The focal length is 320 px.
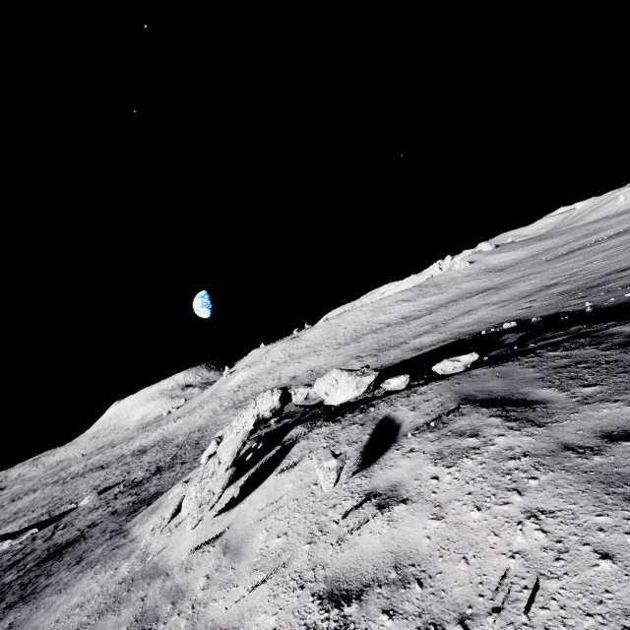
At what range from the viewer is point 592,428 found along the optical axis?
2.97 metres

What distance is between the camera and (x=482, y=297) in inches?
1779

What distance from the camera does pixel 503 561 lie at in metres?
2.20

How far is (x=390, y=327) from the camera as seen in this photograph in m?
56.0

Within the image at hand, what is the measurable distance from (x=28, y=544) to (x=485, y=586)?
31109mm

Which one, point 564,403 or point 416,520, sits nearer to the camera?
point 416,520

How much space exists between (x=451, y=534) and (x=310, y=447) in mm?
3656

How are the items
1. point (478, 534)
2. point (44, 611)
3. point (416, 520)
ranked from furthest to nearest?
point (44, 611), point (416, 520), point (478, 534)

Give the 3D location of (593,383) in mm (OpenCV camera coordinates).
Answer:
(3297, 811, 3734)

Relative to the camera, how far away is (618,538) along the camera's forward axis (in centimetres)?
195

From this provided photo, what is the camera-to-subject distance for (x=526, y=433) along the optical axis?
3260 mm

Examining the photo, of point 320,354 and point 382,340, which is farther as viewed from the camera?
point 320,354

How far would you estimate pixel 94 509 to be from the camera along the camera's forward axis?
952 inches

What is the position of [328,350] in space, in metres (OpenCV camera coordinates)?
(2.58, 6.96, 61.06)

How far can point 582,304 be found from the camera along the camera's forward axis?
805 inches

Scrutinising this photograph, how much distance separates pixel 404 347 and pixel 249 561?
35.4m

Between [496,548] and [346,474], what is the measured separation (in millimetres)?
2327

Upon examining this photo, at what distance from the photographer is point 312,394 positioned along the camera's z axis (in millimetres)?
7023

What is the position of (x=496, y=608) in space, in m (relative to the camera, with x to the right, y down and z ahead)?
(1.13, 1.83, 1.97)

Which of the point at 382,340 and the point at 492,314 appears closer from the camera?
the point at 492,314

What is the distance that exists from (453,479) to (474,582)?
41.5 inches

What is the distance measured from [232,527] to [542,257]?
74109 mm

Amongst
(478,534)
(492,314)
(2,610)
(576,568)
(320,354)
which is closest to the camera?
(576,568)
